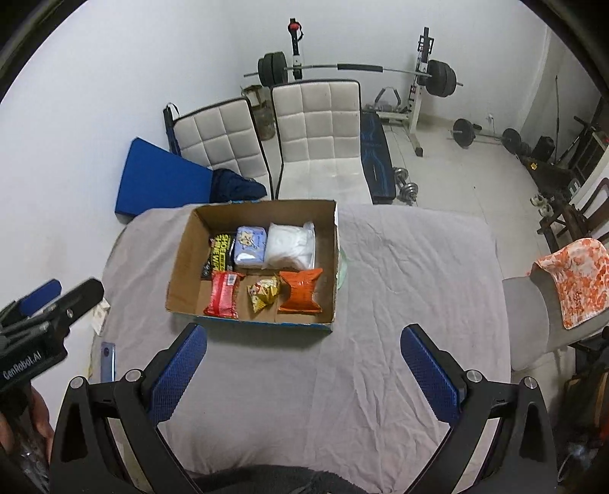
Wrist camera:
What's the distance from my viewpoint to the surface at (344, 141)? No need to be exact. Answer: 106cm.
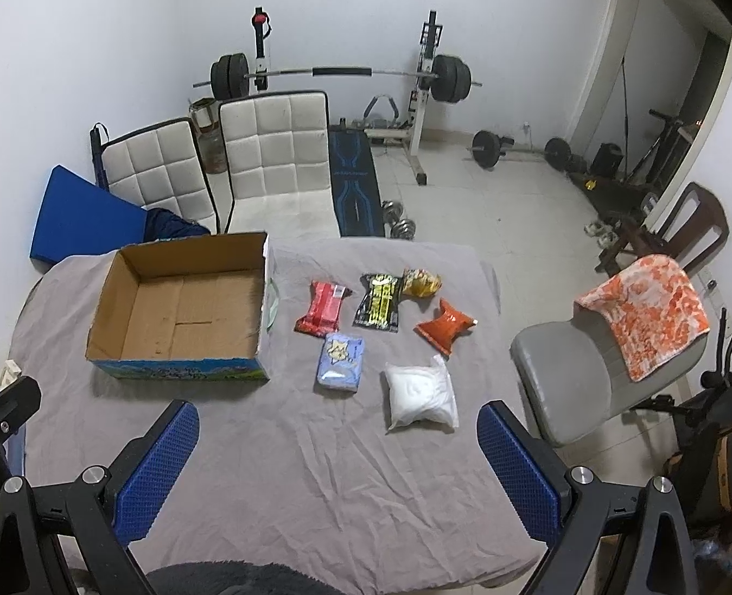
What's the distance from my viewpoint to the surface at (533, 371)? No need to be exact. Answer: 96cm.
